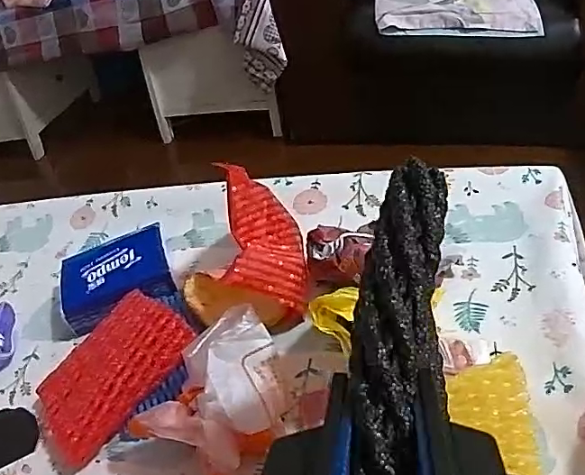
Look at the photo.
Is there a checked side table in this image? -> yes
